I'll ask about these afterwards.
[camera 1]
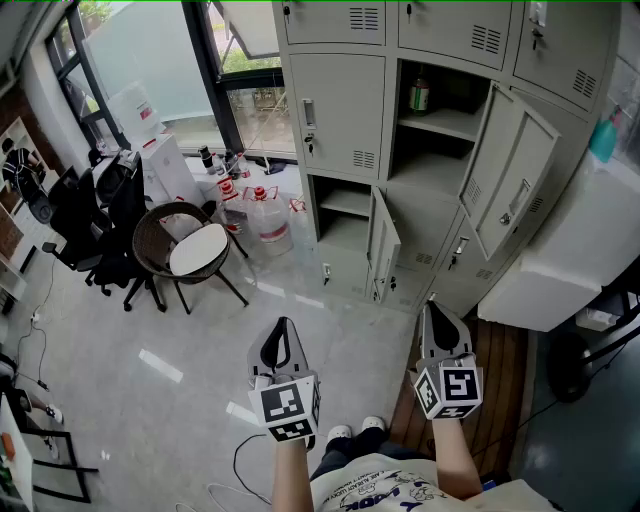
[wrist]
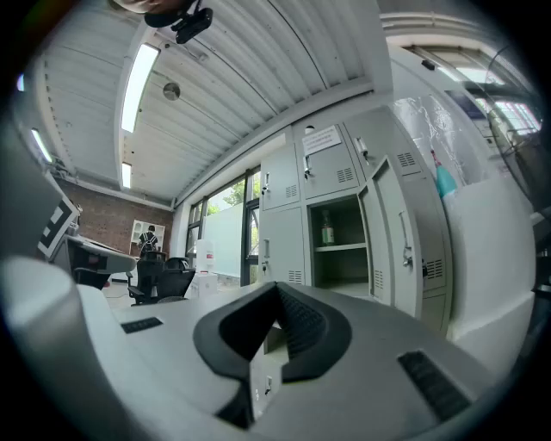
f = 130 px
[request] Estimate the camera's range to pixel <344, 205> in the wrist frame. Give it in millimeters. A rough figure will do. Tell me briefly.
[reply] Depth: 644 millimeters.
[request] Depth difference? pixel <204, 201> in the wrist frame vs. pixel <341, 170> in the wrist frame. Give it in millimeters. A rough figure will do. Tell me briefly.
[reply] Something like 2645 millimeters.
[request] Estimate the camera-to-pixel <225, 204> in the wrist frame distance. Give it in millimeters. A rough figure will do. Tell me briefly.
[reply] It's 2635 millimeters away.
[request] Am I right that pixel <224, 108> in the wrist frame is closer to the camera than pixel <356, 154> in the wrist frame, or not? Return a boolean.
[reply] False
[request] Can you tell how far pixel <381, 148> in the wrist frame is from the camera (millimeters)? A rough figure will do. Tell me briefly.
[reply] Maybe 458 millimeters.
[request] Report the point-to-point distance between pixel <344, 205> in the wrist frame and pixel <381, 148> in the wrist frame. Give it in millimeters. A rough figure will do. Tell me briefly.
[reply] It comes to 338 millimeters.
